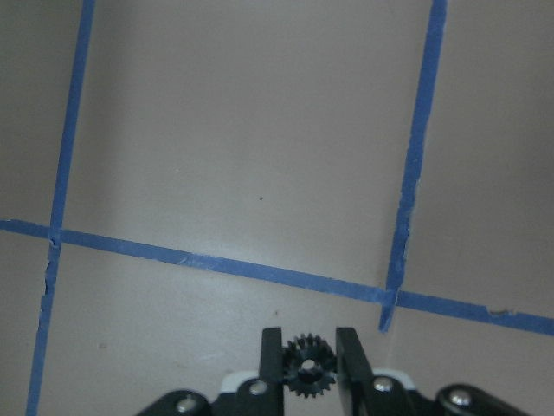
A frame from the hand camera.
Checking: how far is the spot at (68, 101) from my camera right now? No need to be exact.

About 30 centimeters.

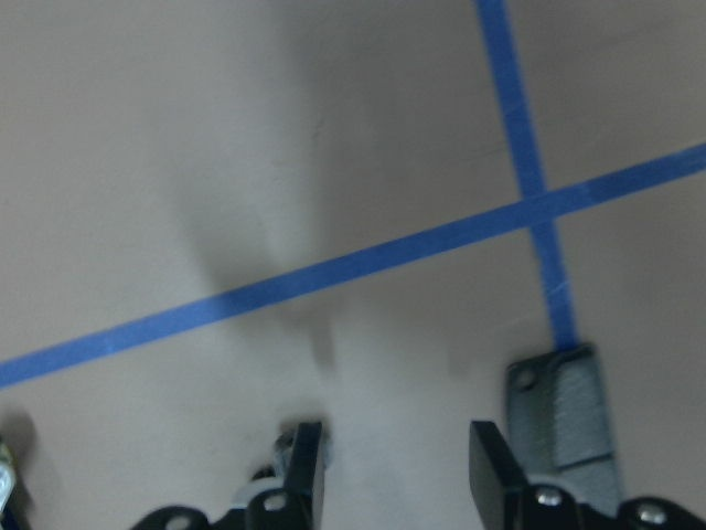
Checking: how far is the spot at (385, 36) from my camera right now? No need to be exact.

About 18 centimeters.

